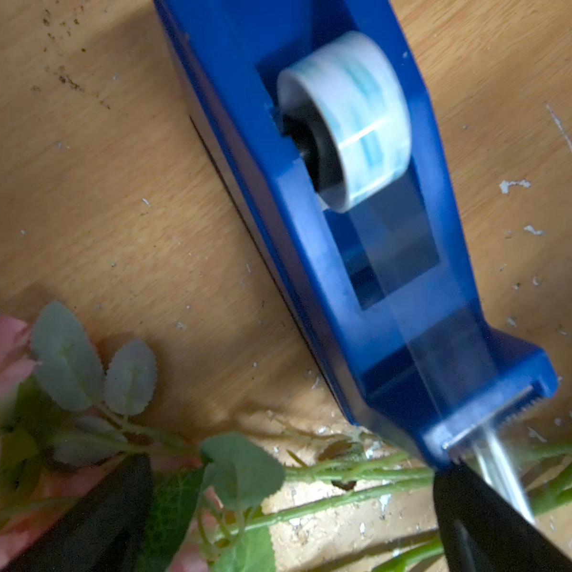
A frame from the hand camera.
what move, relative to the hand itself, reaches the whitish tape roll at <343, 78>
0.5 in right, 3.7 in up, 0.9 in forward

